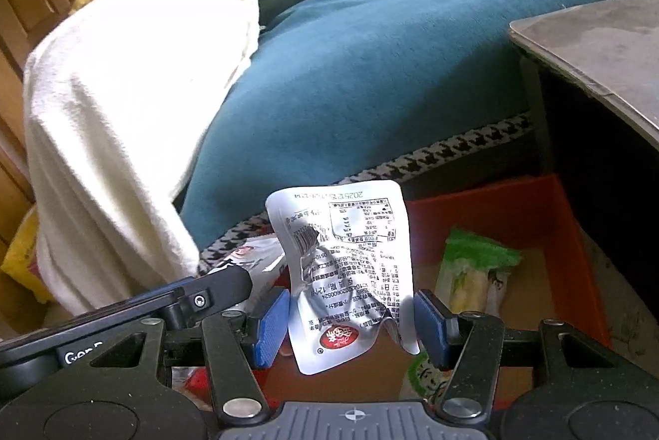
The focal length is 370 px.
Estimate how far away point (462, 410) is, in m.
0.055
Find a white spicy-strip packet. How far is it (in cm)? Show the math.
Pixel: (345, 244)
Edge pixels: (332, 187), (362, 353)
Span in pixels = sqrt((362 - 332)^2 + (353 - 187)^2) = 169 px
True span: about 6.9 cm
Distance = focal length * true span / span in pixels = 370 * 6.9 / 169 = 15.1 cm
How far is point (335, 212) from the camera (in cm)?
15.3
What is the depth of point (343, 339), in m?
0.133
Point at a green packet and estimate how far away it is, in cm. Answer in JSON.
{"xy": [476, 264], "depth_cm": 28.7}
